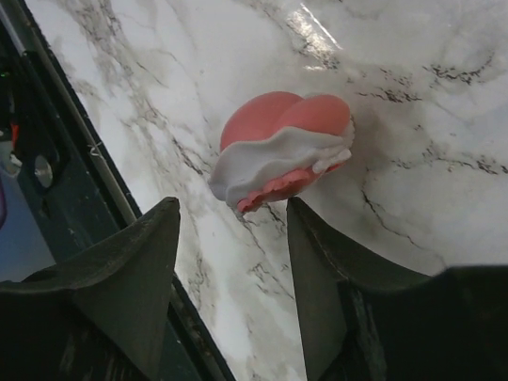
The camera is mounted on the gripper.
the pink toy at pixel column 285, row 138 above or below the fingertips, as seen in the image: Above.
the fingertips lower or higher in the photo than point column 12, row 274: Higher.
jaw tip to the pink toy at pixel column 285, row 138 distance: 4.7 centimetres.
